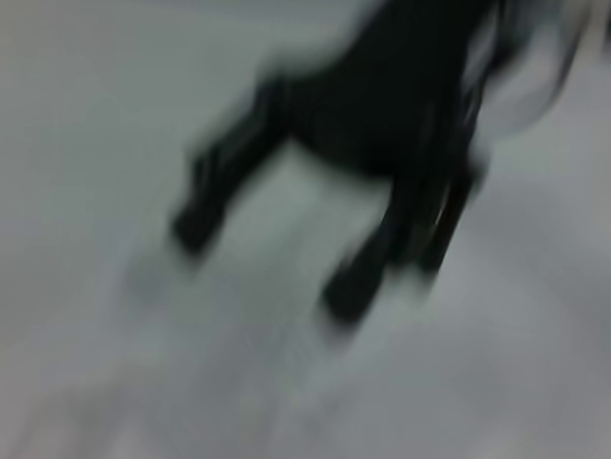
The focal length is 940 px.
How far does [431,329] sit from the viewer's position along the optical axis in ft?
1.705

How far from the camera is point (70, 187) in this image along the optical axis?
21.99 inches

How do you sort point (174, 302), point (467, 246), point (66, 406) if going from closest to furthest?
point (66, 406), point (174, 302), point (467, 246)

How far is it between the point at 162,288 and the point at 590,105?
0.406 meters

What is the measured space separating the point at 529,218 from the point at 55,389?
1.069 feet

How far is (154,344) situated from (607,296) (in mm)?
266

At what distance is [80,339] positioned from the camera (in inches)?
18.22

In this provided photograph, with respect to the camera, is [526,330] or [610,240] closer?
[526,330]

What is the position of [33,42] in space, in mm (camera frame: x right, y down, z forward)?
(-207, -142, 707)

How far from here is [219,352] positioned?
0.471 metres

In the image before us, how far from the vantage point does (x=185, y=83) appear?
680mm

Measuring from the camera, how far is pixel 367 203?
604 millimetres

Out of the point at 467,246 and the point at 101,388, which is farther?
the point at 467,246

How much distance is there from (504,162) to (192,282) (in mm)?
259

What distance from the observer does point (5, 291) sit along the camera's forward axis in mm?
481

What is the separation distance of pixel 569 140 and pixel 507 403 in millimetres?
269

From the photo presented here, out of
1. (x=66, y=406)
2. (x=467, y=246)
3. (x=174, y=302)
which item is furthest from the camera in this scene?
(x=467, y=246)

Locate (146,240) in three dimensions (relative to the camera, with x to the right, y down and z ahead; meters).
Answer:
(-0.089, 0.006, 0.530)

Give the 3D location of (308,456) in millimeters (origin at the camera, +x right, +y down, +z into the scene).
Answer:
(1, 102, 430)

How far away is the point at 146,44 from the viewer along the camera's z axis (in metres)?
0.724

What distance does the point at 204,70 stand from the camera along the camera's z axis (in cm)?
69.9

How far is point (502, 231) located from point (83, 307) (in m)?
0.269
